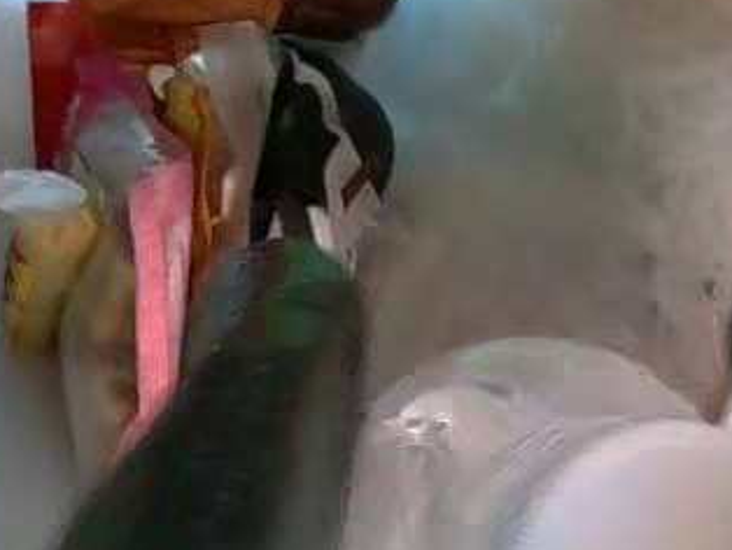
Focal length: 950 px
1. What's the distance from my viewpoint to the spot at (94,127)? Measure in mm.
407mm
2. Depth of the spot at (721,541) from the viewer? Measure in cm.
7.4cm
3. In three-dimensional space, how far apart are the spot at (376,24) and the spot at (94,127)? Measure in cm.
12.8cm
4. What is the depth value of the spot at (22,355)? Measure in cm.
45.4cm
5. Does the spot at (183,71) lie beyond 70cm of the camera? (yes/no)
No
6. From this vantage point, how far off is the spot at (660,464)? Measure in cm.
7.6cm
